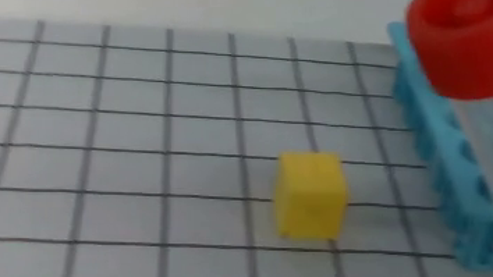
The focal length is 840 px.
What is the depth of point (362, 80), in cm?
67.1
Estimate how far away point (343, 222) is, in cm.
51.9
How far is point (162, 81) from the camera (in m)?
0.63
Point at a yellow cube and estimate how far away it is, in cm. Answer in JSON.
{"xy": [309, 194], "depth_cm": 48.3}
